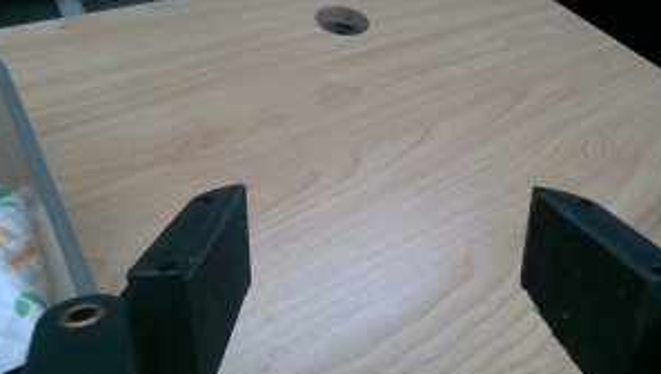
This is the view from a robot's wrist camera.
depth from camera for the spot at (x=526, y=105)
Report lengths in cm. It's about 39cm away.
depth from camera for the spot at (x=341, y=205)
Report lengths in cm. It's about 30cm away.
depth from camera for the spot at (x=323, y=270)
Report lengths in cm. It's about 27cm away.
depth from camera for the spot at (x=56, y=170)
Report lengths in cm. It's about 29cm away.
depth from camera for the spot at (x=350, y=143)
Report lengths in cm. It's about 33cm away.
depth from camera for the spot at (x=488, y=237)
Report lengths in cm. It's about 30cm away.
